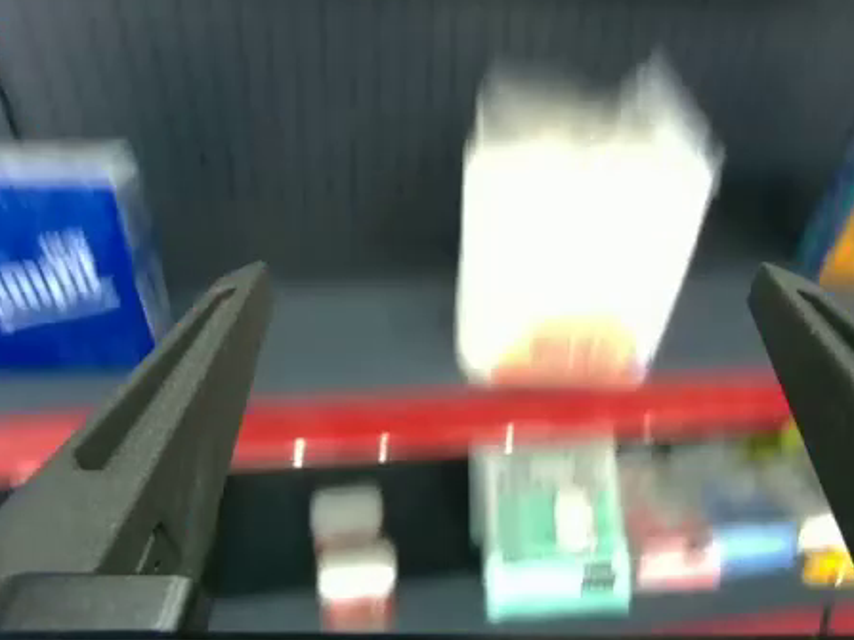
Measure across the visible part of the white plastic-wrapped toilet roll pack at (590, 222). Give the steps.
Real size ~ 14.9 cm
Edges: (463, 216), (698, 228)
Size in the image = sqrt((698 - 463)**2 + (228 - 216)**2) = 235 px
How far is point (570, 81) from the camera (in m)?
0.64
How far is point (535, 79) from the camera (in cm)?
62.7
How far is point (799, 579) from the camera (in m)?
0.80
